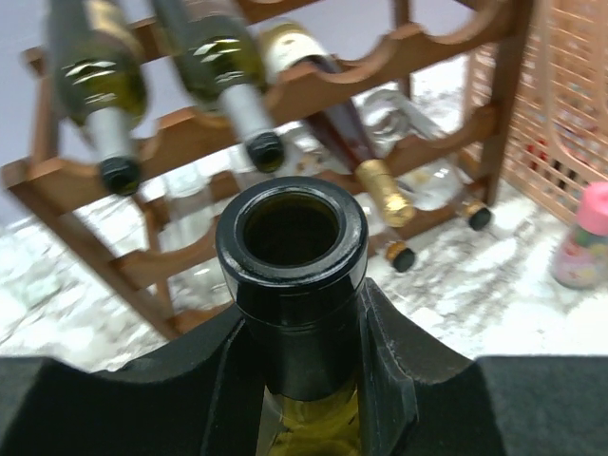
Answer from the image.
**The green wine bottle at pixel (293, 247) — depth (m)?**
approx. 0.095 m

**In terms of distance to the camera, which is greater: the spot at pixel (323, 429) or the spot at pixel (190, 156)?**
the spot at pixel (190, 156)

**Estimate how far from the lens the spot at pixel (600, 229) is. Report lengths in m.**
approx. 0.347 m

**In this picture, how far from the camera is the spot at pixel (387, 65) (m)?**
approx. 0.328 m

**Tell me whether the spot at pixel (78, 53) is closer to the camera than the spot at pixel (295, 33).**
yes

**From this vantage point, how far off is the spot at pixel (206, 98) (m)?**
approx. 0.317 m

